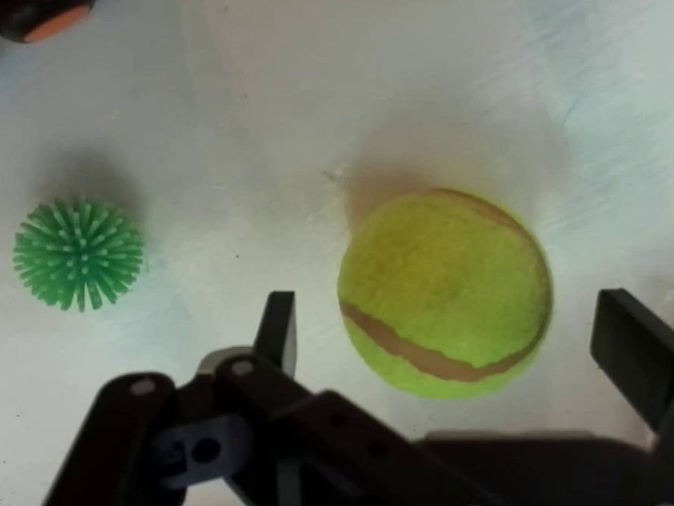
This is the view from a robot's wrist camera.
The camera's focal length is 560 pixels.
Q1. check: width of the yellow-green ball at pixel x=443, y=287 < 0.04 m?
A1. no

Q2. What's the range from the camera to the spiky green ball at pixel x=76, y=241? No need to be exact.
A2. I'd say 18 cm.

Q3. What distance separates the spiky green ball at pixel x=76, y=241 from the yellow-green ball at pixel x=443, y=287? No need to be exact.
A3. About 11 cm.

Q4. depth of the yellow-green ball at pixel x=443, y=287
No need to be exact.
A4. About 14 cm.

